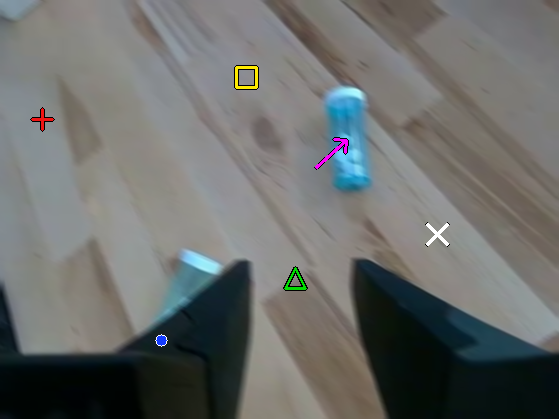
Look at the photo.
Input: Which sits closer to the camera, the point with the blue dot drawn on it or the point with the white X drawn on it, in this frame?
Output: point with the blue dot drawn on it
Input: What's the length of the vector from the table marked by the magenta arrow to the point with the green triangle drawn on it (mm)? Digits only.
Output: 95
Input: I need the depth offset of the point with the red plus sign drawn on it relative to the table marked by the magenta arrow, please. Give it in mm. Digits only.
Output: 105
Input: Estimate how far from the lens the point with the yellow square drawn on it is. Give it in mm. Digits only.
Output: 296
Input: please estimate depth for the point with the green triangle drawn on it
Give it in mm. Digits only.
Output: 238
